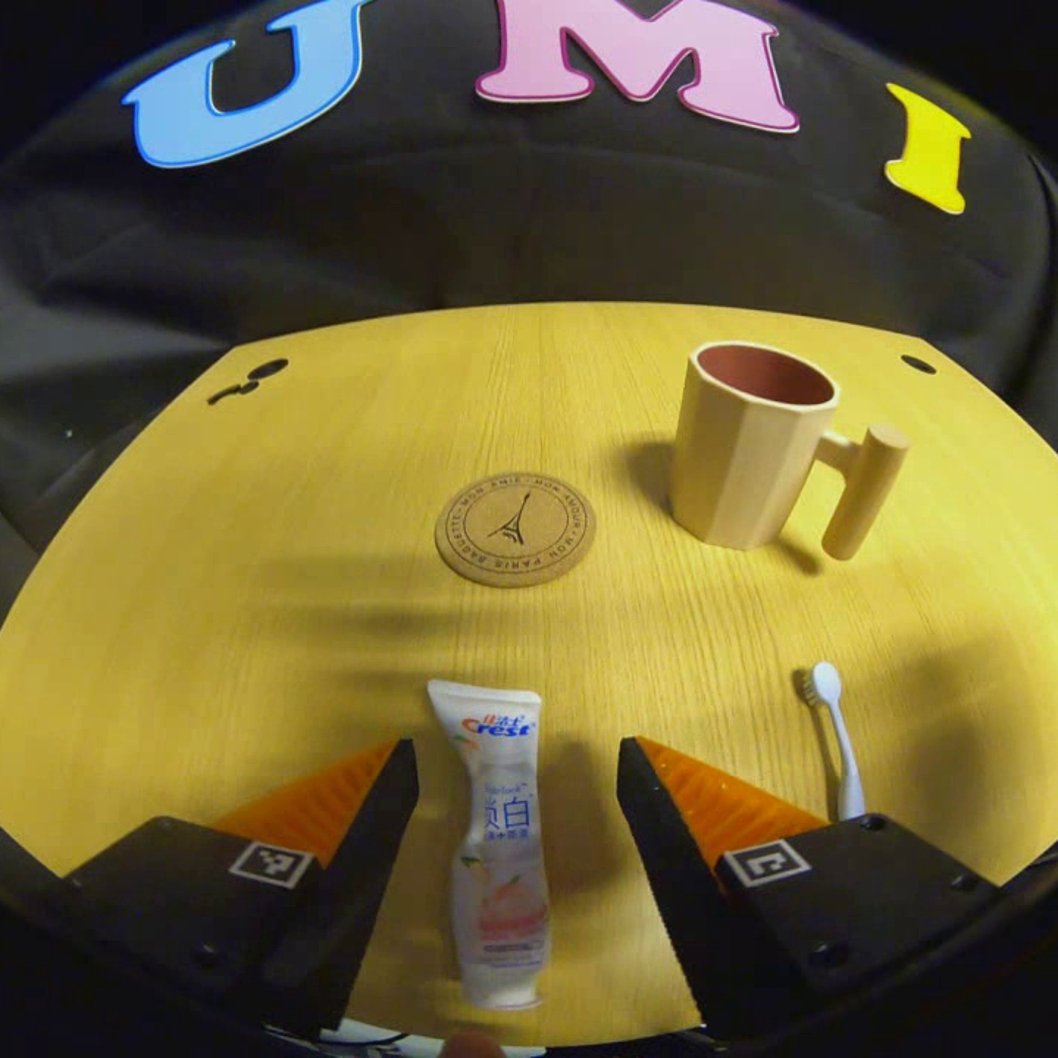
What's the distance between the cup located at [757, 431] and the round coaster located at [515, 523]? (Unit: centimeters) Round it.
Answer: 14 cm.
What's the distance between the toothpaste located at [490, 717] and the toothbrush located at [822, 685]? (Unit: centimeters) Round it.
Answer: 15 cm.
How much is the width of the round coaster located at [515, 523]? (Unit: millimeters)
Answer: 91 mm.
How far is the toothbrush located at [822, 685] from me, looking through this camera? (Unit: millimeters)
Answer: 172 mm.
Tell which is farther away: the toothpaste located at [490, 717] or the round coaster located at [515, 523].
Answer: The round coaster.
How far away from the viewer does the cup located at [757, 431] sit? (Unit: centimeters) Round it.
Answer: 19 cm.
